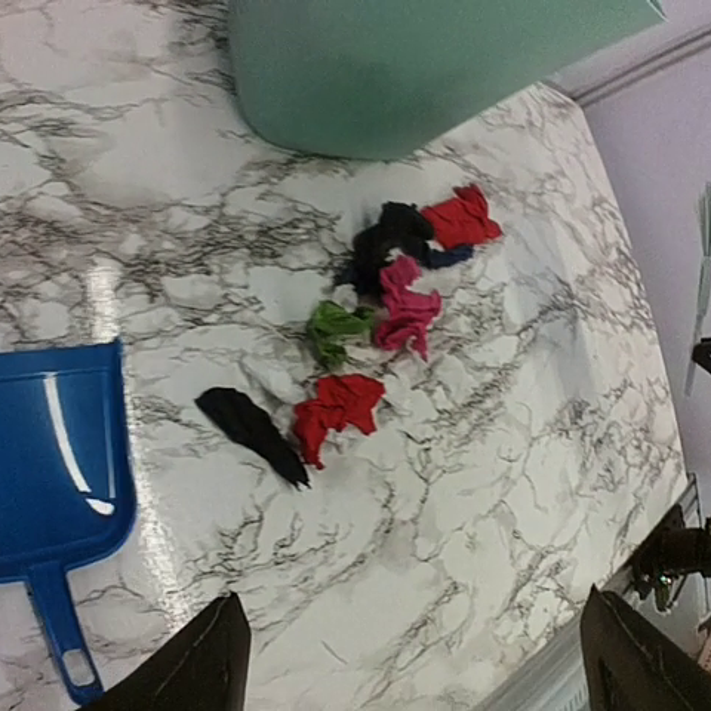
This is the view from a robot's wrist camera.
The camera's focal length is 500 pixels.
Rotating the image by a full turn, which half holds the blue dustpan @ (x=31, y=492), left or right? left
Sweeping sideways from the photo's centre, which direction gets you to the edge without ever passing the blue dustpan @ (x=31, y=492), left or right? right
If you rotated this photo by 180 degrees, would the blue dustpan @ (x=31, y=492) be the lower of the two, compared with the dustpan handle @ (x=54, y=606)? yes
